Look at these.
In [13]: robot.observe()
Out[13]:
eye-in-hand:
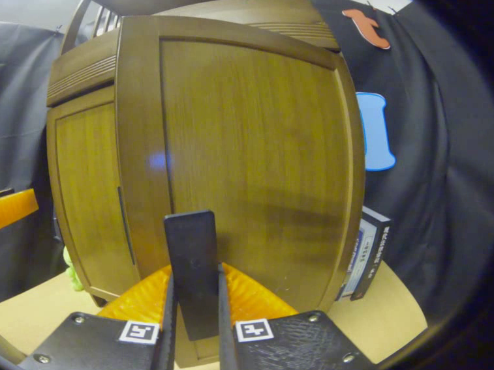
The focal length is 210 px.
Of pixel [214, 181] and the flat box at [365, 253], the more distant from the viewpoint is the flat box at [365, 253].
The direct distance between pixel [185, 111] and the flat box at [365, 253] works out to 526 millimeters.
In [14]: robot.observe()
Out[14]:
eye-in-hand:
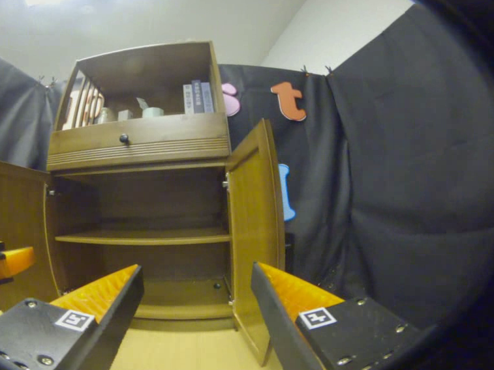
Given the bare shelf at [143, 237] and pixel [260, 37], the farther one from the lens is pixel [260, 37].
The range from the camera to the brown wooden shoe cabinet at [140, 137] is 500 millimeters.
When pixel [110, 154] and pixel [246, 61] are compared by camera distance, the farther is pixel [246, 61].
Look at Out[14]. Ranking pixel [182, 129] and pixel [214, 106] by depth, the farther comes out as pixel [214, 106].
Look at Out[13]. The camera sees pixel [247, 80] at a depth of 177 millimeters.
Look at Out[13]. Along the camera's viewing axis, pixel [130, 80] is 130 millimeters out.
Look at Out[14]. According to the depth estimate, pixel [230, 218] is 547 millimeters from the camera.
